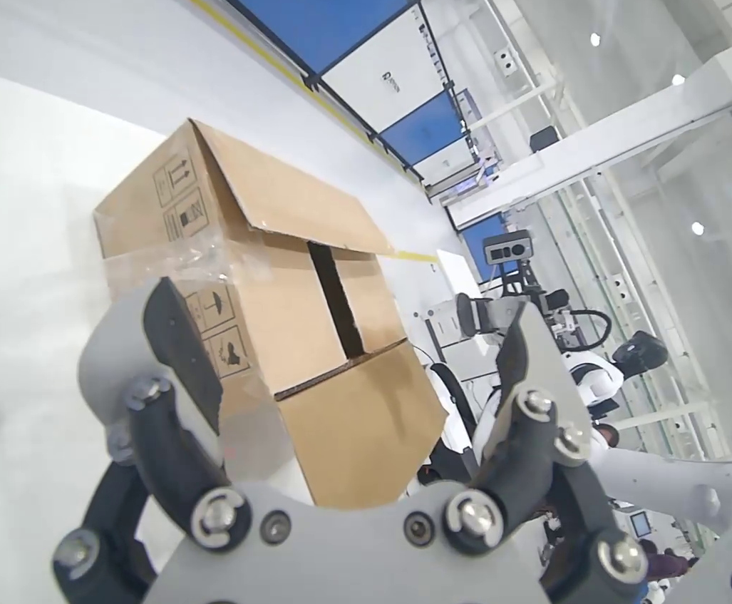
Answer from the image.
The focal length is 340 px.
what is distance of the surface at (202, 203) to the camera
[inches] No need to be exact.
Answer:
Roughly 10 inches.
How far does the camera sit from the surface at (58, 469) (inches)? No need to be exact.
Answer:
9 inches or so.
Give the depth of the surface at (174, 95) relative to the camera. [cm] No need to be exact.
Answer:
It's about 141 centimeters away.
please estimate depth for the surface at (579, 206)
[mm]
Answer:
Approximately 6917 millimeters.
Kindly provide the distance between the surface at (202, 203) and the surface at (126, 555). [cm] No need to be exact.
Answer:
Looks like 24 centimeters.
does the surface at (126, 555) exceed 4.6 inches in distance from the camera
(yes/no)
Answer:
no
